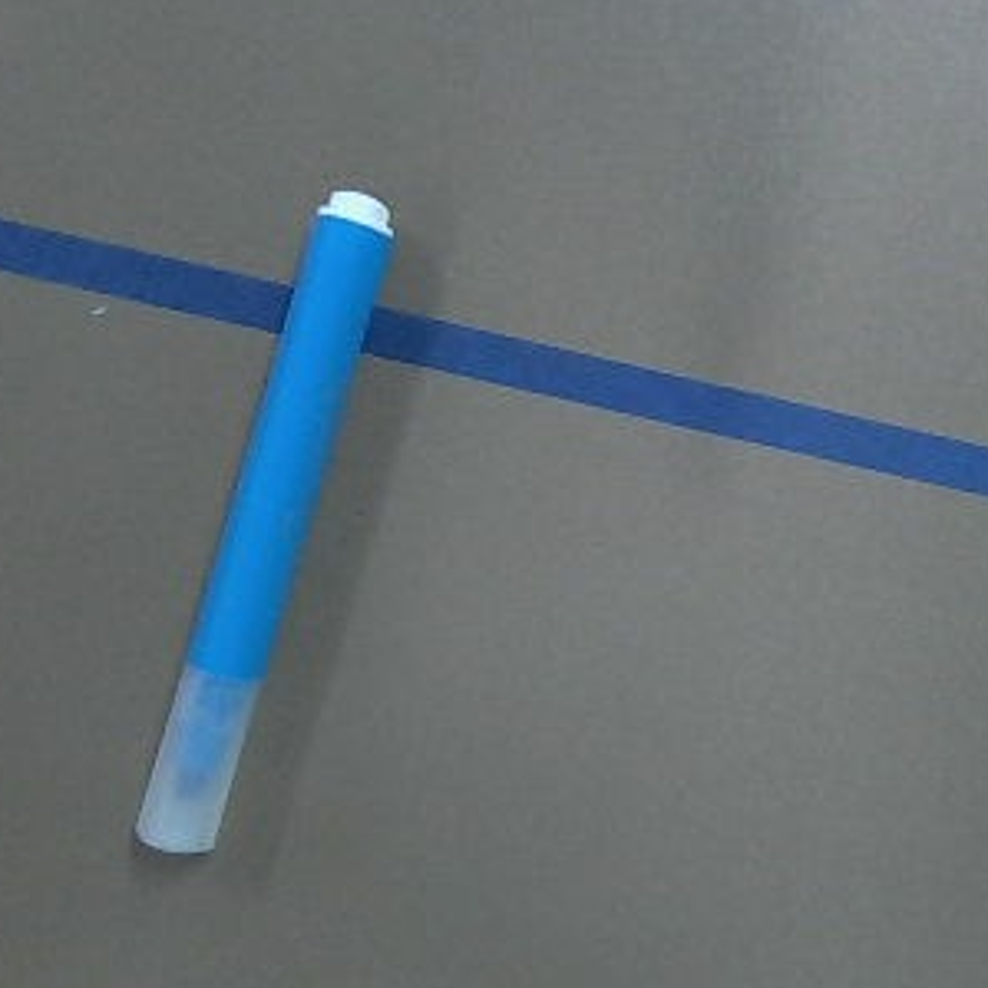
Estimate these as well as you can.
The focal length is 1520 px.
Prompt: Can you estimate how long the blue pen near [348, 236] is?
[A] 6.5 centimetres
[B] 27.6 centimetres
[C] 57.1 centimetres
[D] 13.4 centimetres
Response: [D]

Prompt: Compared to 4 centimetres, is the blue pen near [348, 236] wider?
[A] No
[B] Yes
Response: [A]

Prompt: Depth reading at the blue pen near [348, 236]?
[A] 16.4 centimetres
[B] 29.6 centimetres
Response: [B]

